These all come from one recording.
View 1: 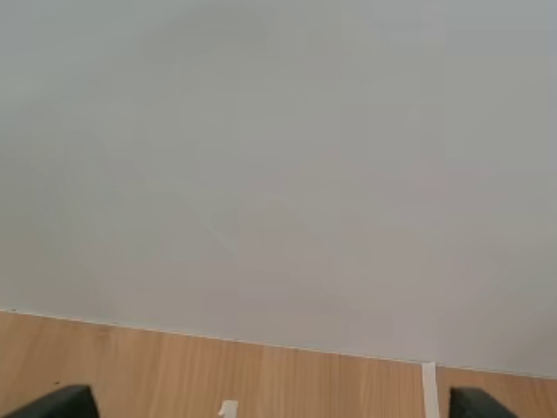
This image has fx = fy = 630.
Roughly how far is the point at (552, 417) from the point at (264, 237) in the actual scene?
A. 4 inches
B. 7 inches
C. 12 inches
C
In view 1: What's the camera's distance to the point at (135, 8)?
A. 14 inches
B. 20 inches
A
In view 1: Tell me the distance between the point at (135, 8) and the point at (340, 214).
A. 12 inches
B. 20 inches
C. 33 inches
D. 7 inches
D
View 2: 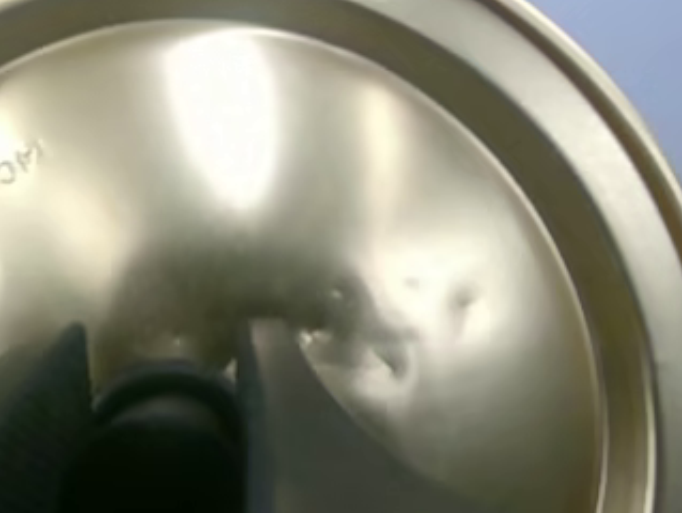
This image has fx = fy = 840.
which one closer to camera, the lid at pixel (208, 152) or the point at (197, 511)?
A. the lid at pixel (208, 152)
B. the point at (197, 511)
B
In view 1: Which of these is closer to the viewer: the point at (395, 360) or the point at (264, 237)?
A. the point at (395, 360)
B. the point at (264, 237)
B
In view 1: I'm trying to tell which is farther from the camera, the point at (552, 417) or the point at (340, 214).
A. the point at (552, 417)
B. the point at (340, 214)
A
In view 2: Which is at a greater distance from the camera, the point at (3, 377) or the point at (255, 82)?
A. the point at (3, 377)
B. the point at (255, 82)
B
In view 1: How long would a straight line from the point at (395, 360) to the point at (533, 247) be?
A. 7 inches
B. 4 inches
A
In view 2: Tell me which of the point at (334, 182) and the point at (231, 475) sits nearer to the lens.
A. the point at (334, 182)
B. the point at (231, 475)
B
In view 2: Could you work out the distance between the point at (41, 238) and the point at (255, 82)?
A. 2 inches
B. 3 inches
A
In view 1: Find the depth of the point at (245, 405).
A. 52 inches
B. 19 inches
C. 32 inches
B
